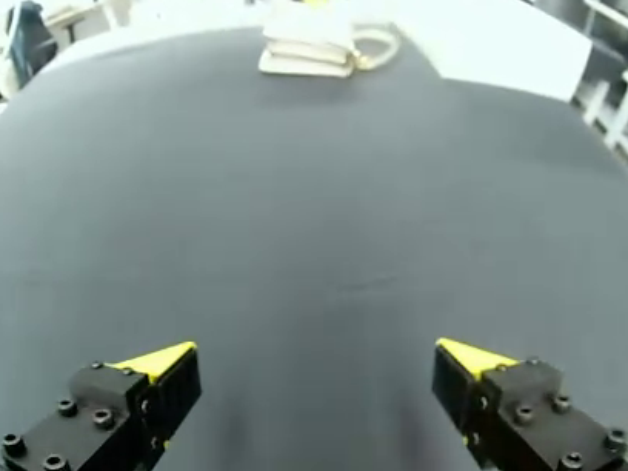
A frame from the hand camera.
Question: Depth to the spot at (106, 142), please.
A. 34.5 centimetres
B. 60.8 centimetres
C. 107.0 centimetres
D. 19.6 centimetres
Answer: A

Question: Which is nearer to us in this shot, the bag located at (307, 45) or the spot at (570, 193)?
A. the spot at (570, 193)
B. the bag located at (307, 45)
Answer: A

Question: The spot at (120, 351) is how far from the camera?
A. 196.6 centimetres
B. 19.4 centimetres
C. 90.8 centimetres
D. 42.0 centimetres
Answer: B

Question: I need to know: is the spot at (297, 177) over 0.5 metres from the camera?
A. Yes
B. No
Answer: B

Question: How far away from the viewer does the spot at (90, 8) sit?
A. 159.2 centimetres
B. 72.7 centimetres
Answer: A

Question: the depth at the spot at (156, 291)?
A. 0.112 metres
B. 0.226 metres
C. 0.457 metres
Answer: B

